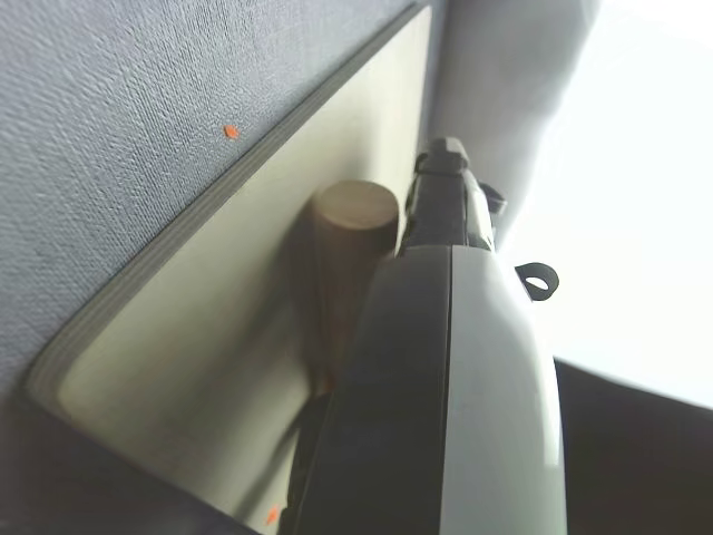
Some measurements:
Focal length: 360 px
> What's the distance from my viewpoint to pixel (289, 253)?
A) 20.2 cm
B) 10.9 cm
B
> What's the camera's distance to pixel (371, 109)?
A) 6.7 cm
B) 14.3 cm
B
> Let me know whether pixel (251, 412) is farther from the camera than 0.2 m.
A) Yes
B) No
B
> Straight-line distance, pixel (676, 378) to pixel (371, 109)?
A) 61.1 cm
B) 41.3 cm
A
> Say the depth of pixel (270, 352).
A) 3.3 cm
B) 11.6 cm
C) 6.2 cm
B
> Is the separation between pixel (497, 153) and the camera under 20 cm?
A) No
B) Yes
A
